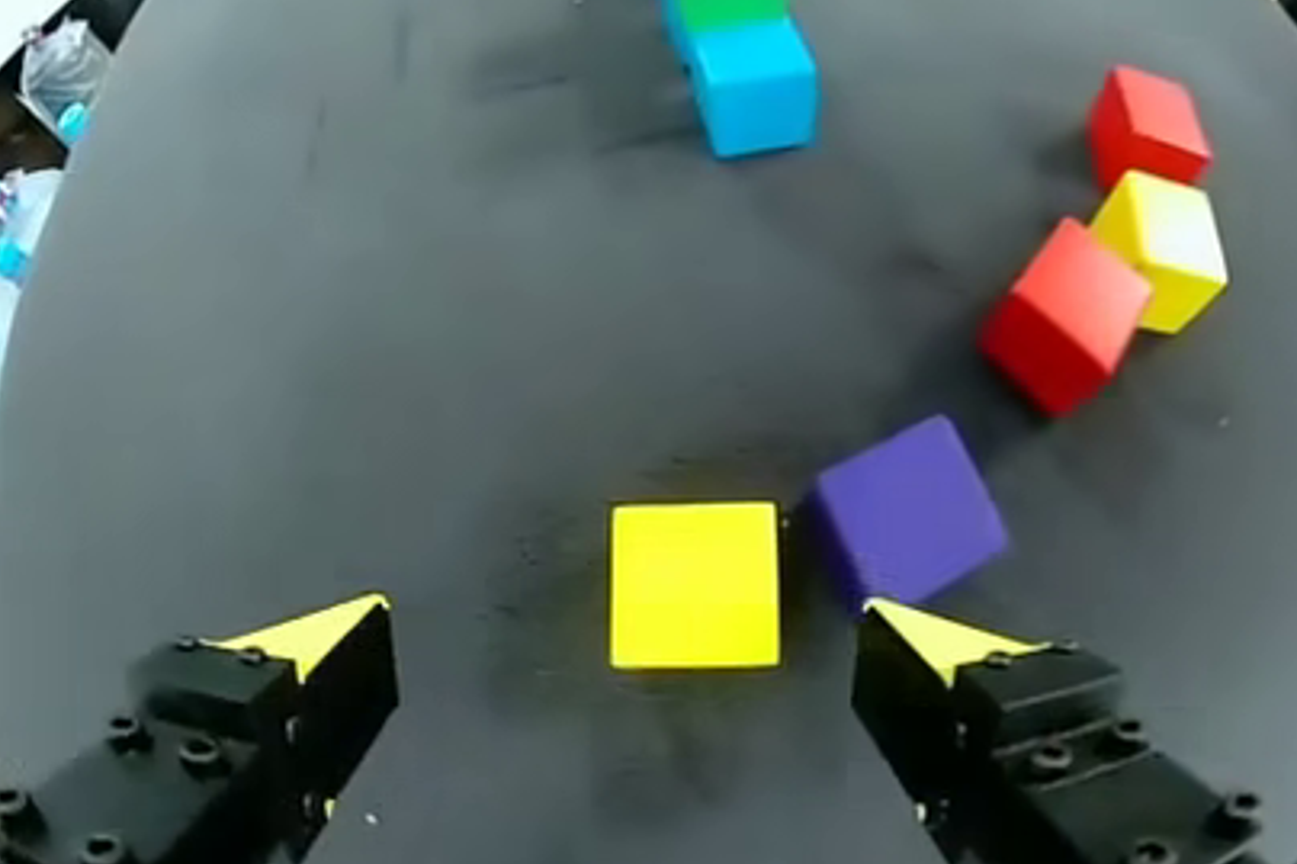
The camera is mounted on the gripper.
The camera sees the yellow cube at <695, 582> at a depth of twelve centimetres.
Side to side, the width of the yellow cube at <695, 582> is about three centimetres.
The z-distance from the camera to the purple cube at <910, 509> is twelve centimetres.
